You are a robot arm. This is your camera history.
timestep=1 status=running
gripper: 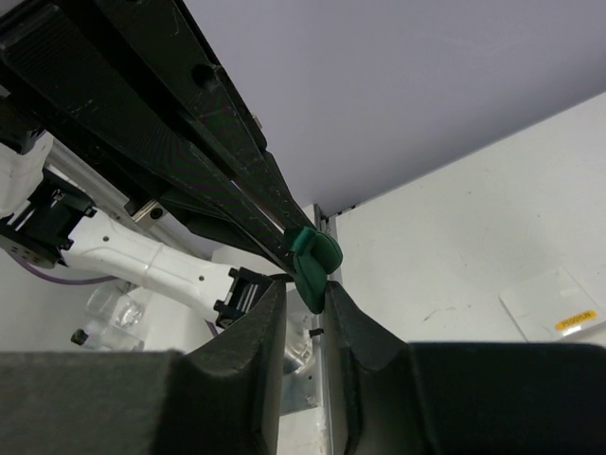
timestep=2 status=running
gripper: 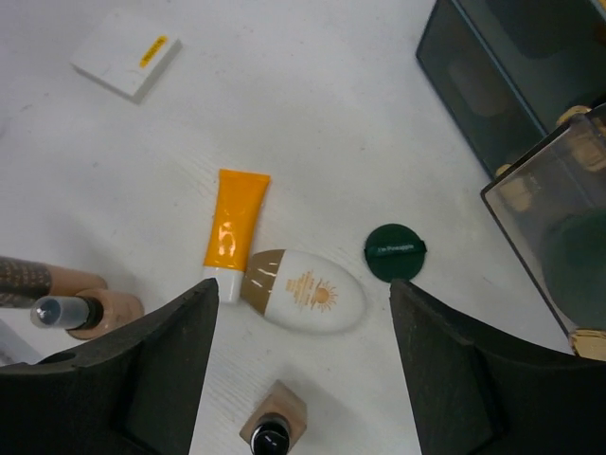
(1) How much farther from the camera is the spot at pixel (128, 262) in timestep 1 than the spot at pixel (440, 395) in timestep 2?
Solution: 33.6 cm
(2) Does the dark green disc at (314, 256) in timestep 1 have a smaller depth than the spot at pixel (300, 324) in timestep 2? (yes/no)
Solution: yes
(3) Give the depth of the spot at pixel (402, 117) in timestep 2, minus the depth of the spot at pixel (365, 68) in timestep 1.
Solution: -21.2 cm
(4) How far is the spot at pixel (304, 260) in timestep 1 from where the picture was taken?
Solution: 12.5 cm
